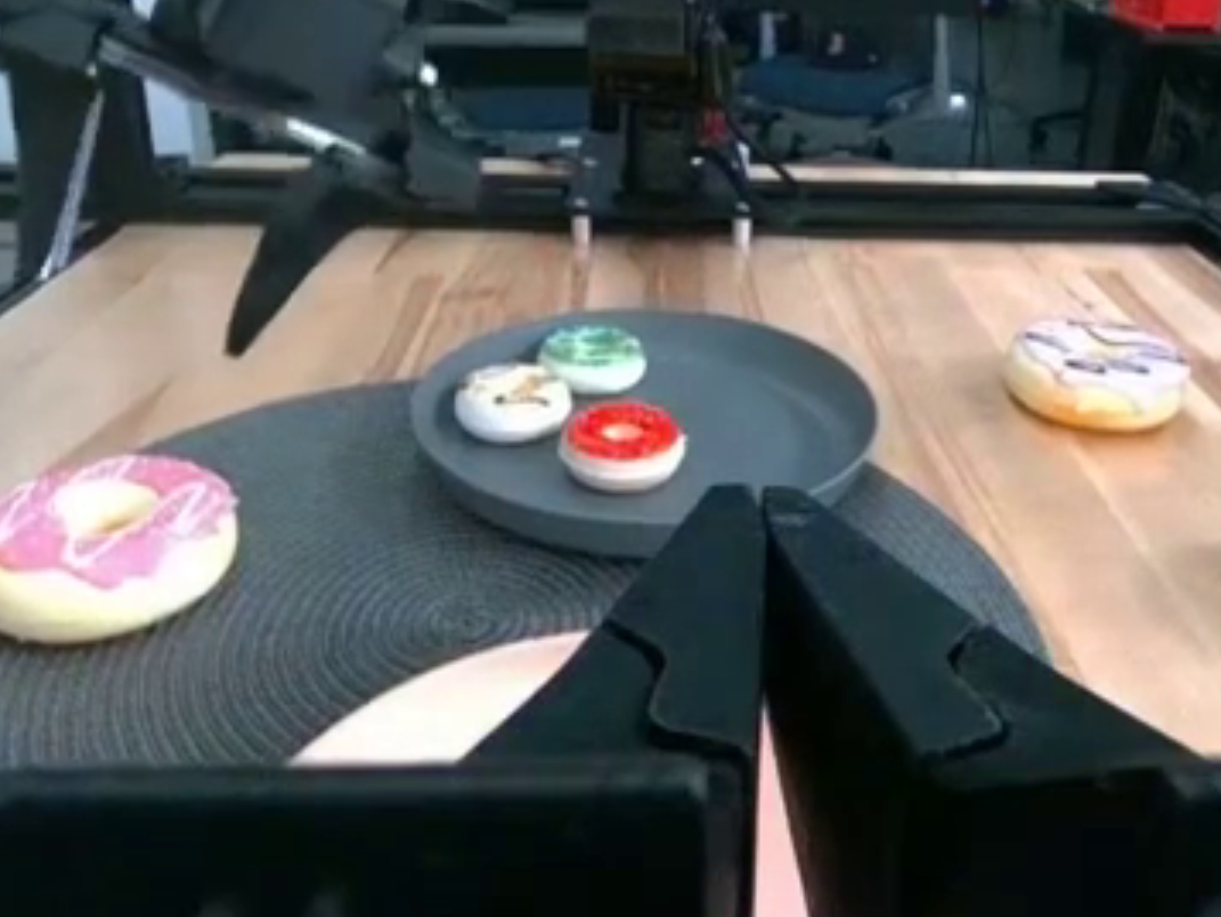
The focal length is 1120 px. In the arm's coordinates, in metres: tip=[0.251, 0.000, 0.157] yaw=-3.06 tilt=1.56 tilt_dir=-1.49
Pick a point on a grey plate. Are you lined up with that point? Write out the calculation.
Grey plate: at (798, 419)
Spot straight below the gripper: below the picture
Error right in the picture: about 0.054 m
Error up in the picture: about 0.351 m
Picture right, in the arm's axes = (cos(yaw), sin(yaw)) = (cos(-3.06), sin(-3.06)) = (-0.997, -0.082)
Picture up, in the arm's axes = (-sin(yaw), cos(yaw)) = (0.082, -0.997)
Move = error right * picture right + error up * picture up = 0.054 * (-0.997, -0.082) + 0.351 * (0.082, -0.997) = (-0.025, -0.354) m
Goal = tip + move = (0.251, 0.000) + (-0.025, -0.354) = (0.226, -0.354) m
Length of the move = sqrt((-0.025)^2 + (-0.354)^2) = 0.355 m
Lined up (within 0.02 m)? 0.355 >= 0.02, so no
